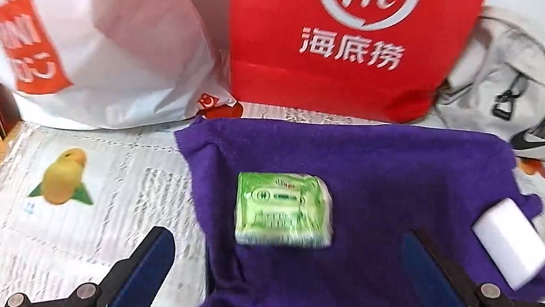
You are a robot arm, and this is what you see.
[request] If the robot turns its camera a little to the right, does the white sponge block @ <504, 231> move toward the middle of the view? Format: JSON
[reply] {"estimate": "yes"}
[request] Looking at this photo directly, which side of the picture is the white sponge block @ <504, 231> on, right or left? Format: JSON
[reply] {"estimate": "right"}
